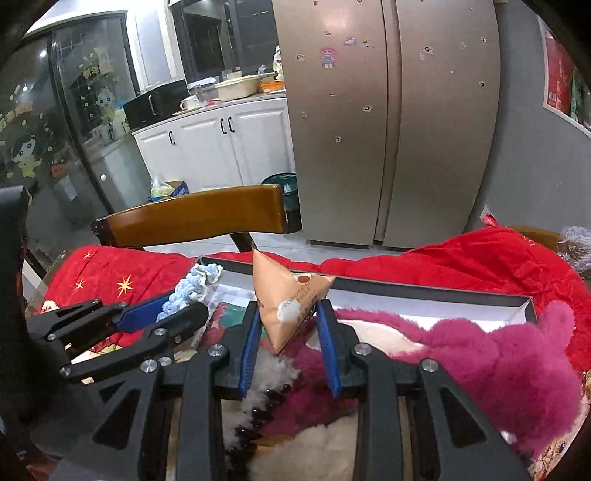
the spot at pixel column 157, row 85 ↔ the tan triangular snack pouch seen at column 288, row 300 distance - 192.9 cm
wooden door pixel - not in this picture
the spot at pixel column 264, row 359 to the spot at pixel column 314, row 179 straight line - 96.7 cm
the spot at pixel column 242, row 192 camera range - 32.9 cm
